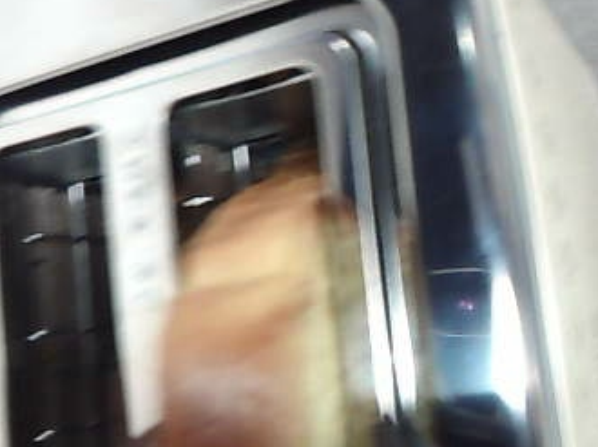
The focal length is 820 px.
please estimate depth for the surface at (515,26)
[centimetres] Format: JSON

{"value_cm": 16.5}

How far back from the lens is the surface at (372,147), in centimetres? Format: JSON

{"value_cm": 15.3}

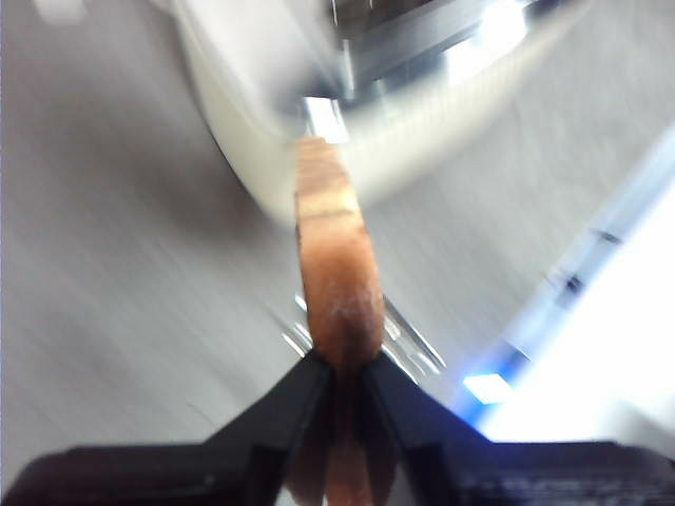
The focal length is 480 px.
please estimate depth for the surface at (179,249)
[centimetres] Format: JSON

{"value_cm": 40.0}

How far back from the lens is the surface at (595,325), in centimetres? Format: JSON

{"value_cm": 44.0}

